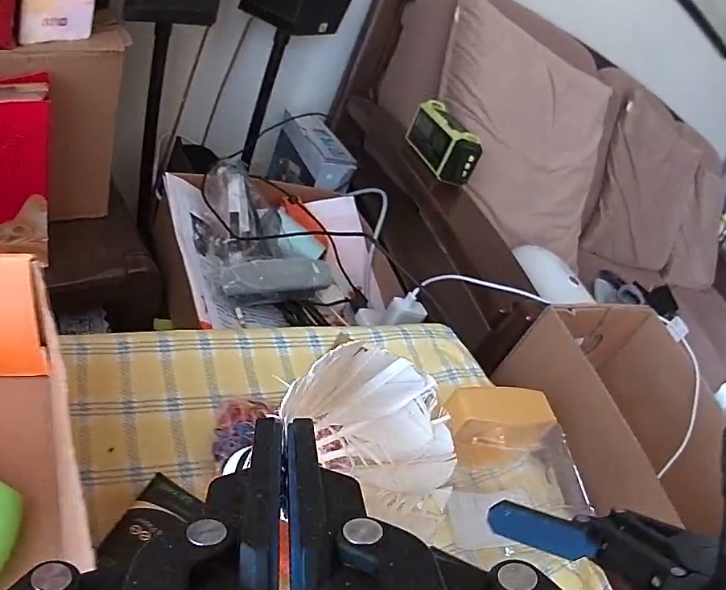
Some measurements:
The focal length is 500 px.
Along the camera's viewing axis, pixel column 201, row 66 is 87.9 cm out.
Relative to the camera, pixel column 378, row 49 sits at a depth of 99.7 cm.
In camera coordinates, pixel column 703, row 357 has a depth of 130.0 cm.
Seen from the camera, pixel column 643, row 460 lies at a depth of 35.8 cm.
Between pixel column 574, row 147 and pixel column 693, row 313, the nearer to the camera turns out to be pixel column 574, row 147.
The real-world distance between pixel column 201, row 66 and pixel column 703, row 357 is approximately 159.7 cm.
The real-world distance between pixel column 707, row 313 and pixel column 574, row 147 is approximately 106.5 cm.
